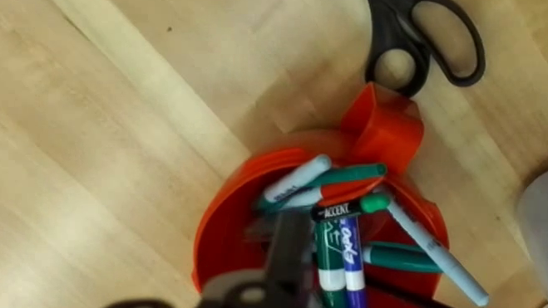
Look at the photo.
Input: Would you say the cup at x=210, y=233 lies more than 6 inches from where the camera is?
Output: Yep
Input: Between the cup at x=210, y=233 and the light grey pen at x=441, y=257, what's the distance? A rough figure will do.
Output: 5 inches
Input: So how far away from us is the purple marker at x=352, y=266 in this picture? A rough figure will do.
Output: 14 inches
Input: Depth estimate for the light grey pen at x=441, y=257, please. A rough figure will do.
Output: 12 inches
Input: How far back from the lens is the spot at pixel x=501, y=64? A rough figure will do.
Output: 14 inches
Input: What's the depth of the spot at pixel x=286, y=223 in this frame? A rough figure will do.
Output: 6 inches
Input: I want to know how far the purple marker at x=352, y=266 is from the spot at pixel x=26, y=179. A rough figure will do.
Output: 9 inches
